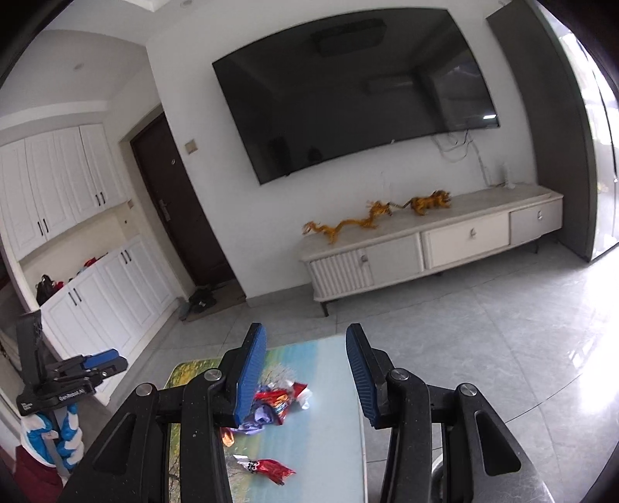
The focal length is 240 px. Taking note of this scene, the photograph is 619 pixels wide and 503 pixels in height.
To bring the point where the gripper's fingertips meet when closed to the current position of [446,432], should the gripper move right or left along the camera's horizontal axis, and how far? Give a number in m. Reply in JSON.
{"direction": "right", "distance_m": 0.052}

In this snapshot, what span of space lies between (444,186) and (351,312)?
38.31 inches

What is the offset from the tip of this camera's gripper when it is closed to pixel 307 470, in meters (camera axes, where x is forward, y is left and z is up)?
(0.160, -0.002, -0.295)

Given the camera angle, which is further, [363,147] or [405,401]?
[363,147]

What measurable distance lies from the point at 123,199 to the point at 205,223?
100.2cm

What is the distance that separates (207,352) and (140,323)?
96.6 centimetres

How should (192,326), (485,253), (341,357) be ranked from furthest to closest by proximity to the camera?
1. (192,326)
2. (485,253)
3. (341,357)

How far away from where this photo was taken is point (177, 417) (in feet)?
0.21

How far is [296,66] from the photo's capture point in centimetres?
94.0

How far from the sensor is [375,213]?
124.8cm

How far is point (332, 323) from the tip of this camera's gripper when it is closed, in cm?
124.7

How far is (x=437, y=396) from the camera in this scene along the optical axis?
71 millimetres

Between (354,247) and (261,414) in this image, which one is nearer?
(261,414)

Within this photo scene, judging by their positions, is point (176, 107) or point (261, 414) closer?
point (261, 414)

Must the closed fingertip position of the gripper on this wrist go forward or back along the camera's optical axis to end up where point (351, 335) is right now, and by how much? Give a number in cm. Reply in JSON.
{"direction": "back", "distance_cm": 1.9}

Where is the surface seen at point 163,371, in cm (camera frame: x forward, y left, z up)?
(145.7, 108.3, -77.7)

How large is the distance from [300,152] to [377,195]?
50.6 centimetres

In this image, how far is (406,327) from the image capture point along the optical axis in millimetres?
1086

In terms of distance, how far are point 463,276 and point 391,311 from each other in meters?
0.52

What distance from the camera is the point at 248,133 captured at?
3.772 ft

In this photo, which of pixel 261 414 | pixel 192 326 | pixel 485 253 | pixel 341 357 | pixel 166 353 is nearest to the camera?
pixel 261 414

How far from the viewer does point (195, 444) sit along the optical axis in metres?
0.05

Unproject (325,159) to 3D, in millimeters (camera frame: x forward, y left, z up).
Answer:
(1197, -110, 600)

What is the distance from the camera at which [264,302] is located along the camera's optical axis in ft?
5.86

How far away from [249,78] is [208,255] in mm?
1812

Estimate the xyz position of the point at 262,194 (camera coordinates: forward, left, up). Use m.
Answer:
(1.387, 0.261, 0.455)

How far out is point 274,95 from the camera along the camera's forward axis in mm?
1034
